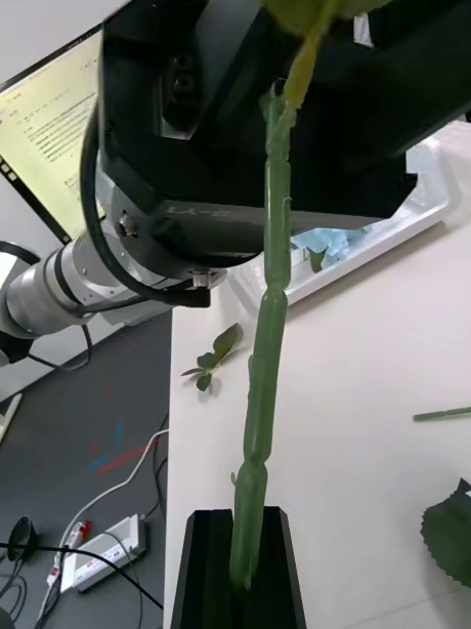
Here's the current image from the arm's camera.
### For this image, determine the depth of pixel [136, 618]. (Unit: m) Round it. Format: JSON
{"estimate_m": 1.3}

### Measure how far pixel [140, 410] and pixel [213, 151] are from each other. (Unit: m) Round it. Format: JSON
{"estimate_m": 2.1}

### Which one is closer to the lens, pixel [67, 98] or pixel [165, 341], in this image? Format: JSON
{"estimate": "pixel [67, 98]"}

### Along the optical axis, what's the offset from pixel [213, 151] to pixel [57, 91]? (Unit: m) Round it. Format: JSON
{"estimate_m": 1.6}

